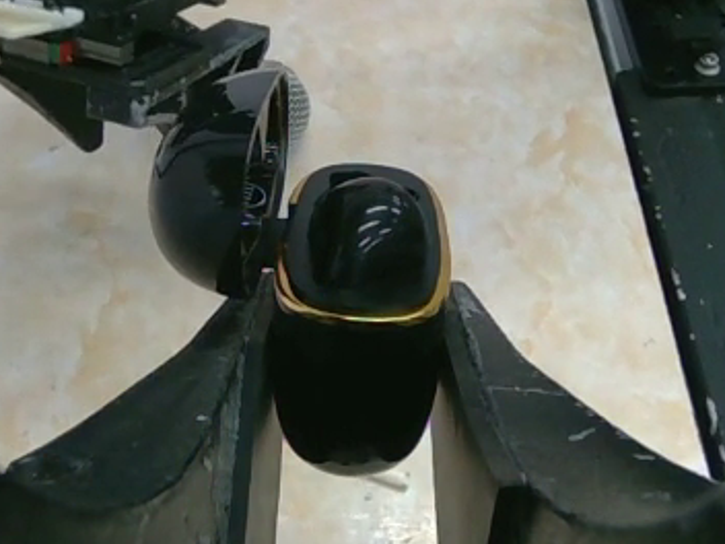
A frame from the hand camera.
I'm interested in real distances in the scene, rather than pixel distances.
[INFO] pixel column 328, row 427 / pixel column 476, row 538 distance: 3.7 cm
[INFO] pixel column 666, row 238 / pixel column 50, row 198 distance: 30.6 cm
[INFO] pixel column 328, row 427 range from camera: 11.3 cm
[INFO] pixel column 99, row 165 compared to pixel column 600, row 374, nearer: Pixel column 600, row 374
[INFO] pixel column 50, row 198 camera distance: 45.2 cm
